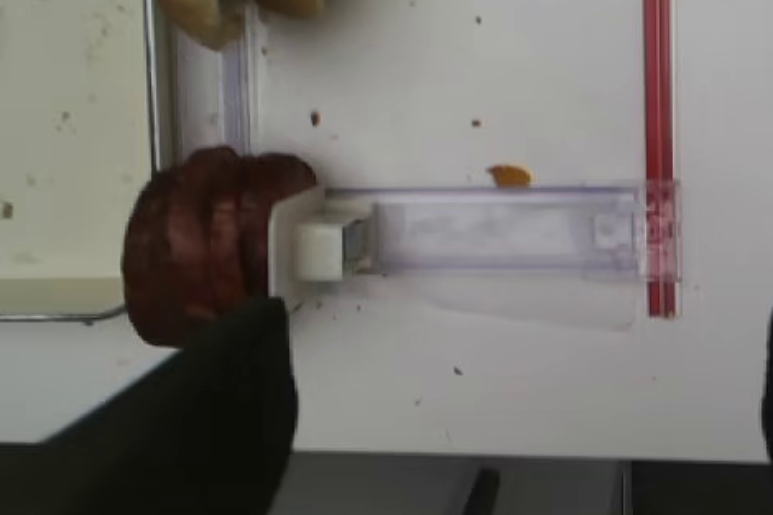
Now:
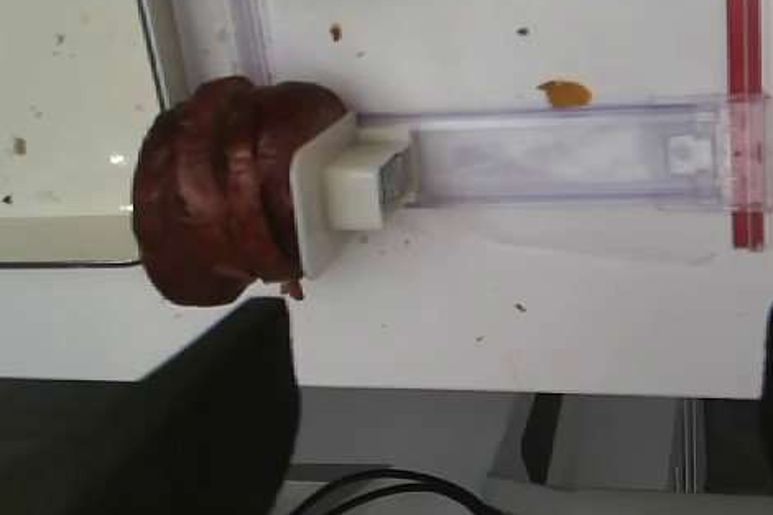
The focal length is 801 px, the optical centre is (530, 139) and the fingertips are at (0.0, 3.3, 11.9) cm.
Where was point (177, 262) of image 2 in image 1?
[156, 300]
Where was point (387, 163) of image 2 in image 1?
[350, 225]
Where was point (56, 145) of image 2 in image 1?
[45, 213]
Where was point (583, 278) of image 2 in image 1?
[516, 343]
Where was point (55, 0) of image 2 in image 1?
[67, 81]
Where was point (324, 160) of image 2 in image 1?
[297, 219]
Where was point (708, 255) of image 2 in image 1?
[626, 322]
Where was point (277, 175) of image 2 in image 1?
[255, 225]
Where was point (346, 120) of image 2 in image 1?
[316, 191]
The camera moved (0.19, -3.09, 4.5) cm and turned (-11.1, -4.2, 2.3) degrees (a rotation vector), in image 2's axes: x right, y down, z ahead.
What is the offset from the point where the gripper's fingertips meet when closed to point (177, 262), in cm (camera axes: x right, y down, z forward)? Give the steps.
Same point in image 1: (156, 300)
Lens distortion: small
Corrected for the turn = (156, 300) rotated by (11.1, 4.2, -2.3) degrees = (236, 153)
Parallax in y = 153 - 262 = -109 px
Pixels from centre = 153 - 139 = 14 px
Depth = (focal length * move down - pixels from centre * move ahead) / parallax = (801 * (-3.09) - 14 * 4.5) / (-109) = (-2475.09 - 63) / (-109) = -2538.09 / (-109) = 23.3 cm
Right of the camera = (x - centre x) * depth / focal length = (177 - 530) * 23.3 / 801 = -10.3 cm
Down from the camera = (y - centre y) * depth / focal length = (262 - 139) * 23.3 / 801 = 3.6 cm
Offset = (right, down, depth) - fingertips = (-10.3, 3.6, 23.3) - (0.0, 3.3, 11.9) = (-10.3, 0.3, 11.4) cm
Is that point where the fingertips would close? no
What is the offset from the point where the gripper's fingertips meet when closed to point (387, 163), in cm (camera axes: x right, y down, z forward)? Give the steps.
Same point in image 1: (350, 225)
Lens distortion: small
Corrected for the turn = (350, 225) rotated by (11.1, 4.2, -2.3) degrees = (412, 75)
Parallax in y = 75 - 163 = -88 px
Pixels from centre = 75 - 139 = -64 px
Depth = (focal length * move down - pixels from centre * move ahead) / parallax = (801 * (-3.09) - (-64) * 4.5) / (-88) = (-2475.09 - (-288)) / (-88) = -2187.09 / (-88) = 24.9 cm
Right of the camera = (x - centre x) * depth / focal length = (387 - 530) * 24.9 / 801 = -4.4 cm
Down from the camera = (y - centre y) * depth / focal length = (163 - 139) * 24.9 / 801 = 0.7 cm
Offset = (right, down, depth) - fingertips = (-4.4, 0.7, 24.9) - (0.0, 3.3, 11.9) = (-4.4, -2.6, 13.0) cm
Is that point where the fingertips would close? no
